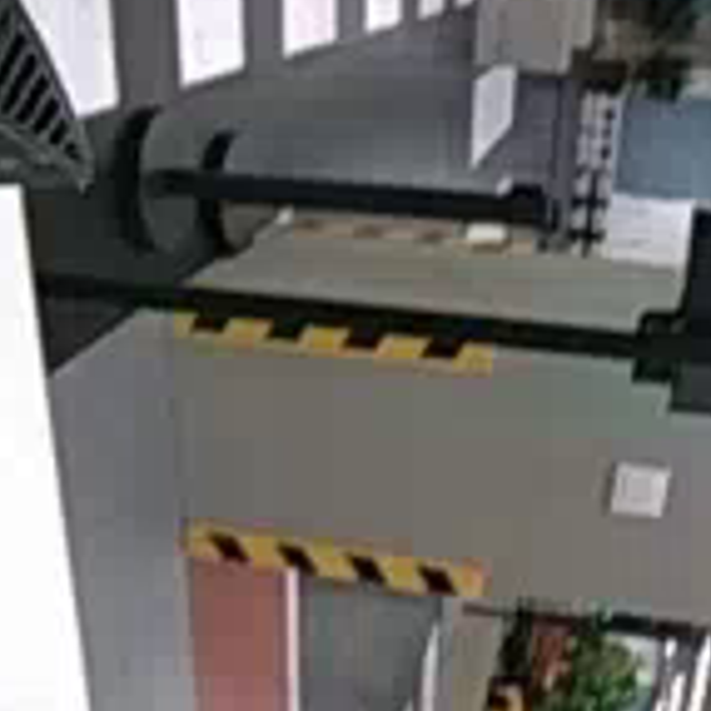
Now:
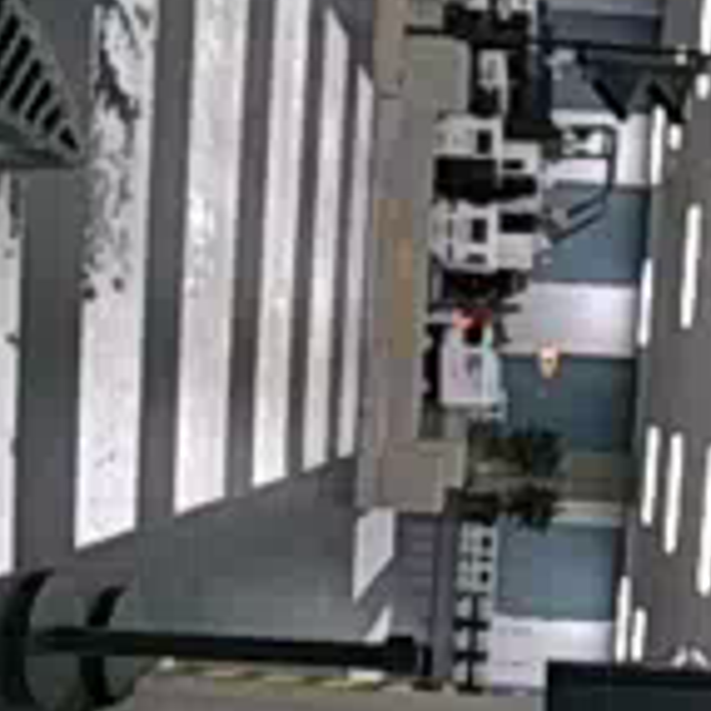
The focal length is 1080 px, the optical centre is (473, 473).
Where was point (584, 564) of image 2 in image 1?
[710, 144]
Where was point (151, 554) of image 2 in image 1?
[262, 99]
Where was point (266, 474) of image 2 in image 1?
[380, 18]
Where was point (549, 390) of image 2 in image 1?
out of view
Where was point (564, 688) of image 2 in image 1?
out of view
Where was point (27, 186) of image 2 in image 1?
out of view
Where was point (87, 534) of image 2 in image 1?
[193, 71]
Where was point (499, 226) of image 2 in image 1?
out of view
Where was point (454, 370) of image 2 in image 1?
out of view
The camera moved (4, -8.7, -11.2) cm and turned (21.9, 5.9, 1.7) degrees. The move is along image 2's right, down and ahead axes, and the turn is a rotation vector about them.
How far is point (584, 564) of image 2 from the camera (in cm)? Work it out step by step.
Same point in image 1: (710, 144)
Lens distortion: small
Without the rotation = (710, 144) rotated by (-21.9, -5.9, -1.7) degrees = (584, 564)
Shift in x = 584 - 584 = 0 px, too small to triangulate
Estimated depth ~ 1393.8 cm
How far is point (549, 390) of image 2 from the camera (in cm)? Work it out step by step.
Same point in image 1: out of view, so can't triangulate
Estimated depth ~ 1398.6 cm
